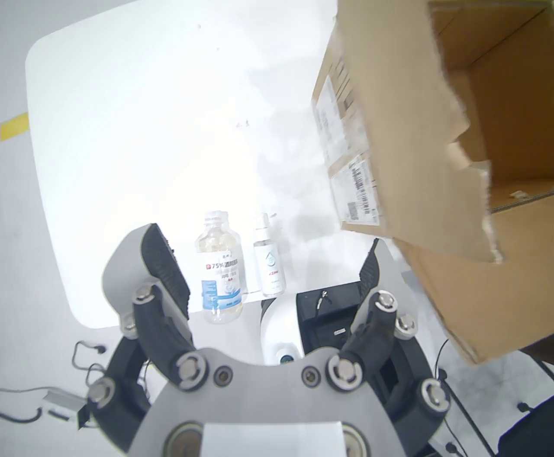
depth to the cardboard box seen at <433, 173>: 12 centimeters.
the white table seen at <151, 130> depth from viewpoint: 36 centimeters.
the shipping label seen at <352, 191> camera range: 27 centimeters.
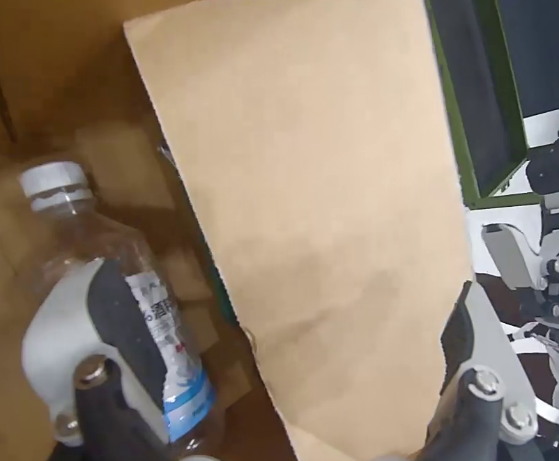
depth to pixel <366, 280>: 14 centimeters.
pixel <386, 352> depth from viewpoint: 15 centimeters.
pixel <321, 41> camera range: 13 centimeters.
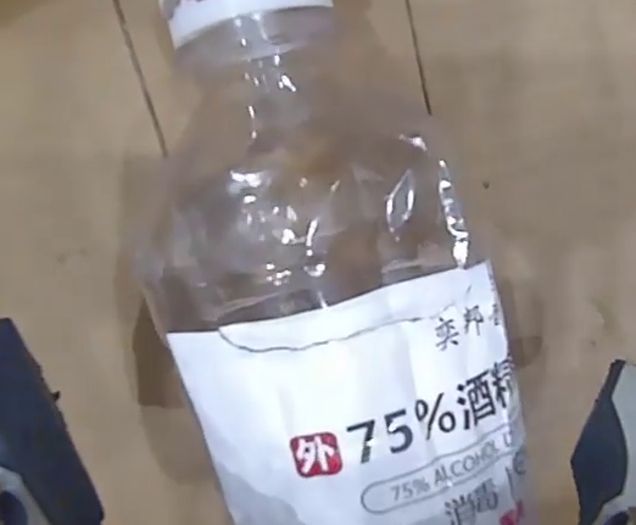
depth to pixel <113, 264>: 15 centimeters.
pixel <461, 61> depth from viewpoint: 13 centimeters.
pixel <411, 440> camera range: 9 centimeters.
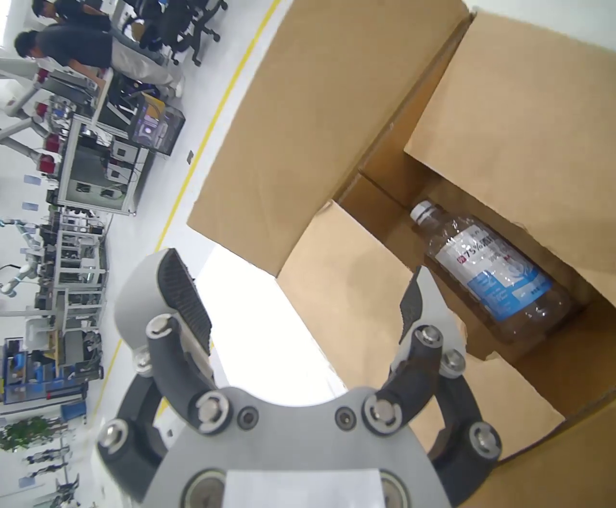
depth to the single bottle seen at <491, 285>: 22 centimeters.
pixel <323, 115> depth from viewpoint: 20 centimeters.
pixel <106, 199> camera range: 290 centimeters.
